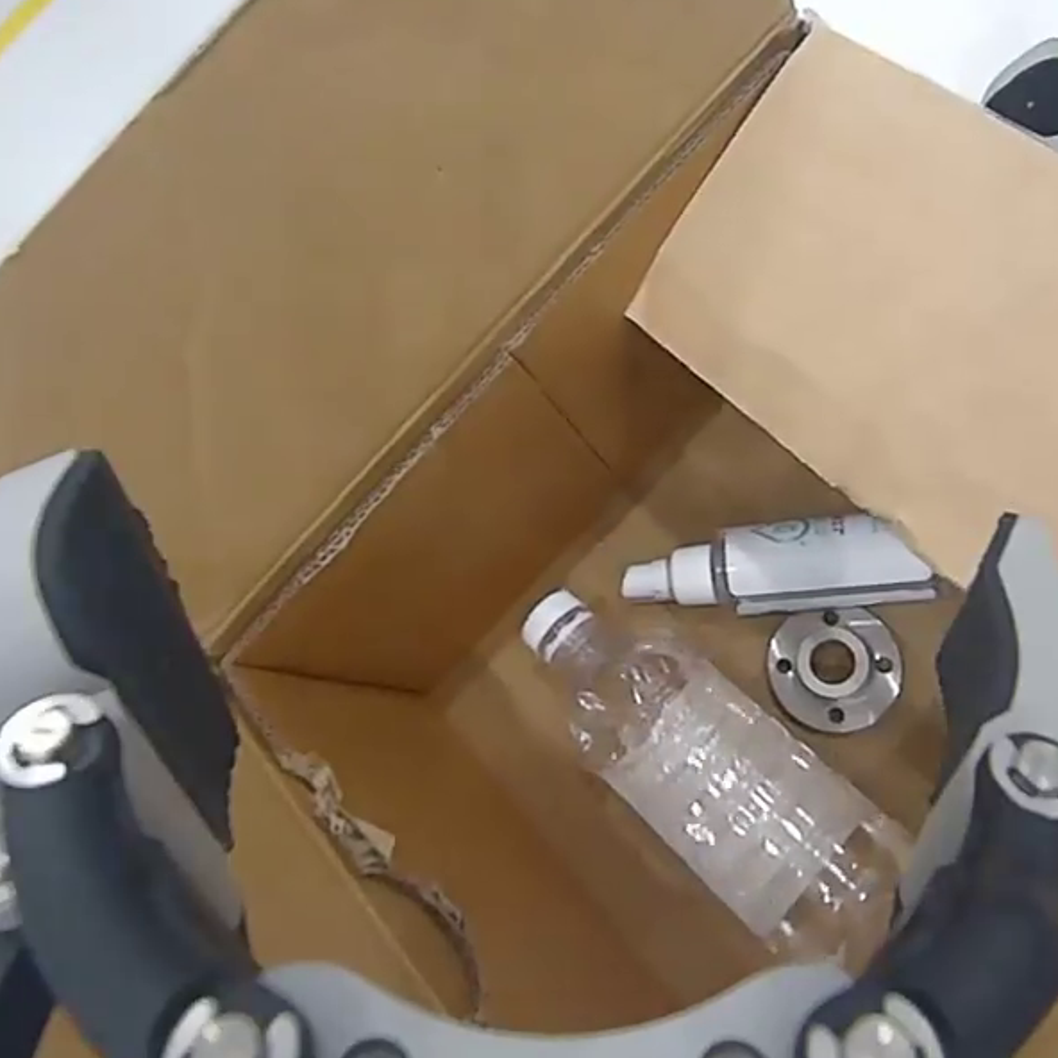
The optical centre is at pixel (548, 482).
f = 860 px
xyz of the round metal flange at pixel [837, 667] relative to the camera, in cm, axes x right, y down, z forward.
(11.4, 7.7, 35.8)
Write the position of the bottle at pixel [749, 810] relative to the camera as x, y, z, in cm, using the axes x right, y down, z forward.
(7.4, 13.0, 33.9)
